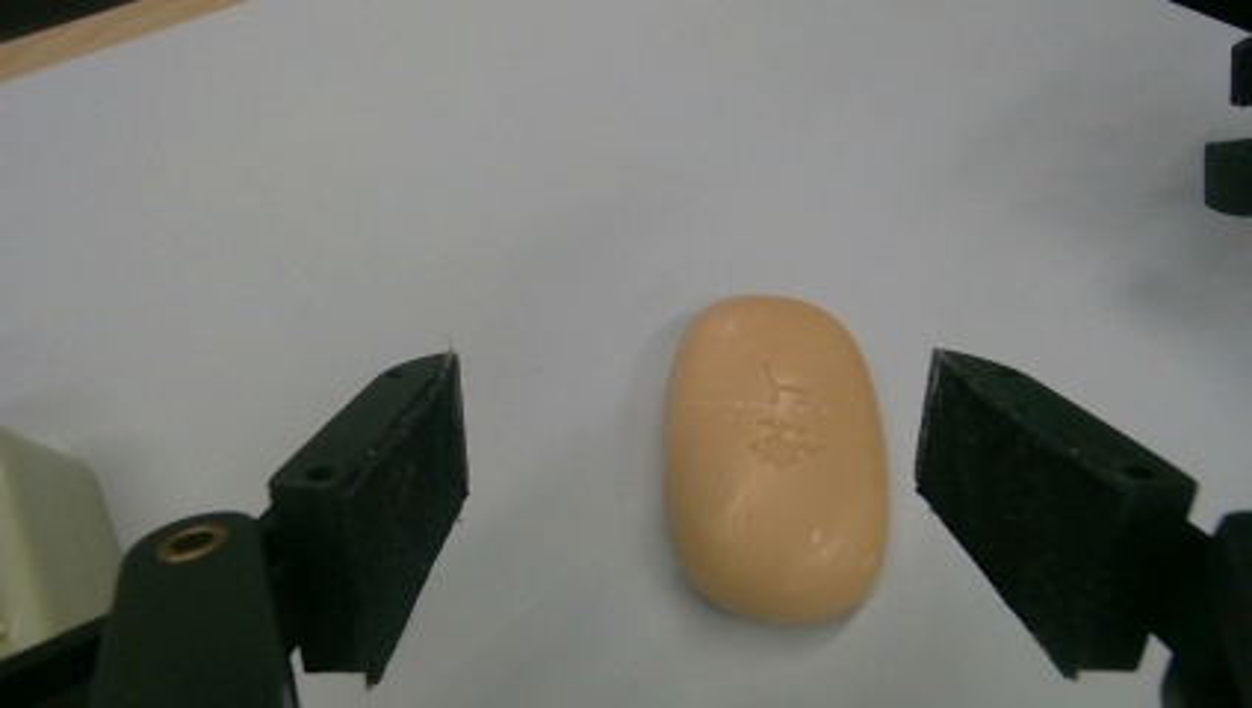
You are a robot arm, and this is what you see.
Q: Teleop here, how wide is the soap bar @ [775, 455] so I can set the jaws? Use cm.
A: Approximately 5.4 centimeters
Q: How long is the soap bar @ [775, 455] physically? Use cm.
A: Approximately 8.7 centimeters
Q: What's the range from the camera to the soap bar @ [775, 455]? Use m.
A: Approximately 0.156 meters
